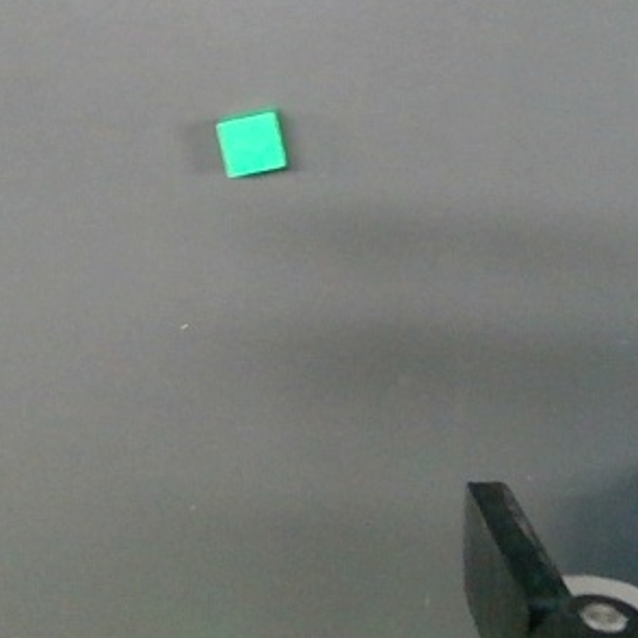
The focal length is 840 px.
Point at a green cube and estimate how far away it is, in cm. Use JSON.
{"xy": [249, 137], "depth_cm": 54.0}
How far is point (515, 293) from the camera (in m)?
0.574
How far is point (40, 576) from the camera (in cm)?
63.9
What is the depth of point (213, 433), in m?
0.606
